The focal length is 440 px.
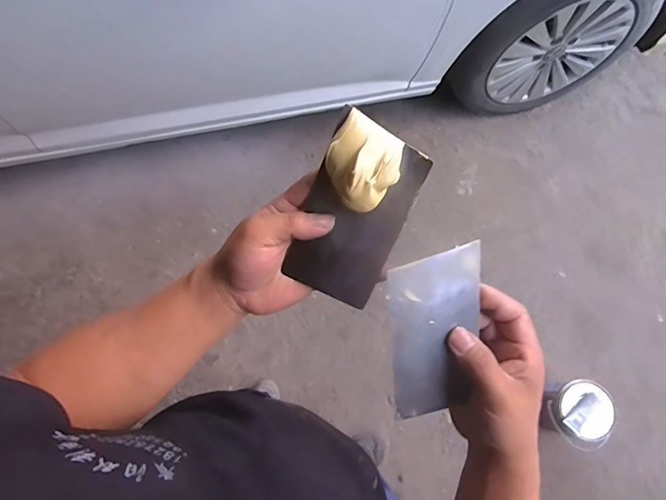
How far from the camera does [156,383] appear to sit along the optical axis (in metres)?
0.370

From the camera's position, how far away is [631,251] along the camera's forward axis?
4.855 feet

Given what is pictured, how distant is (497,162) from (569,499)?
1.135m

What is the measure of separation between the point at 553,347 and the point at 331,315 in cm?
73.1

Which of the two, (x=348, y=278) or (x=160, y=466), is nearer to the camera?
(x=160, y=466)

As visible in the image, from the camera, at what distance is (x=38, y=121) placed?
44.57 inches

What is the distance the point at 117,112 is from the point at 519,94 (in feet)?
4.353

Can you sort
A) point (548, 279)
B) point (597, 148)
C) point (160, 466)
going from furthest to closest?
point (597, 148), point (548, 279), point (160, 466)

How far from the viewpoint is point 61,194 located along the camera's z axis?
143.2 centimetres

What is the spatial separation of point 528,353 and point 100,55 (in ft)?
3.668

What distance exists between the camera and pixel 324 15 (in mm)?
1056

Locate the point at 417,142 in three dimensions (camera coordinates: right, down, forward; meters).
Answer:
(0.314, -0.397, 1.625)

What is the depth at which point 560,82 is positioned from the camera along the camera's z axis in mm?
1563

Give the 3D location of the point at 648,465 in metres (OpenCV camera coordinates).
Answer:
(0.949, 0.650, 1.323)

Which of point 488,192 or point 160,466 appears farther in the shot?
point 488,192

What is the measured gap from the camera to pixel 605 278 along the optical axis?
1.479 meters

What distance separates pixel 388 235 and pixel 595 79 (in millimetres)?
1848

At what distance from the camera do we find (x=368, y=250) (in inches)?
13.19

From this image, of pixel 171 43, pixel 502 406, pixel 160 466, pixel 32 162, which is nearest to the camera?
pixel 160 466

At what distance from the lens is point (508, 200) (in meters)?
1.544

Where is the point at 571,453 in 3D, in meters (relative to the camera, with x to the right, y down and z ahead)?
(0.745, 0.636, 1.374)

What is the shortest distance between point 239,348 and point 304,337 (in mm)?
213

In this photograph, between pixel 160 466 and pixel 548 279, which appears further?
pixel 548 279
